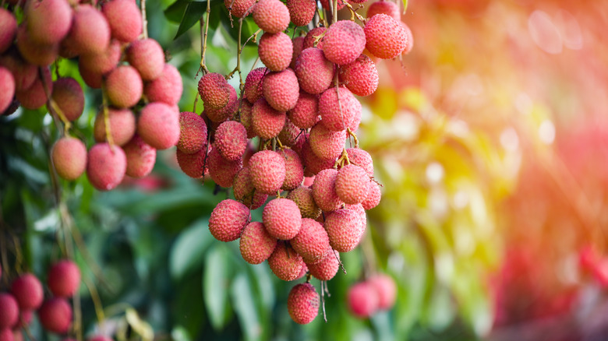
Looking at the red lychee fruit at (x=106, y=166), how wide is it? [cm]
It's about 2.9 cm across.

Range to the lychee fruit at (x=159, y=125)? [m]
0.617 m or so.

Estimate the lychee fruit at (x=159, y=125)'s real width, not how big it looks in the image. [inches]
1.3 in wide.

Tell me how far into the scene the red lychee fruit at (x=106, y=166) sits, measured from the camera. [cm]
Somewhere near 61.4 cm.

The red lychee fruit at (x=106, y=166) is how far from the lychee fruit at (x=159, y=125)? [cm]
Around 5.0 cm, point to point.

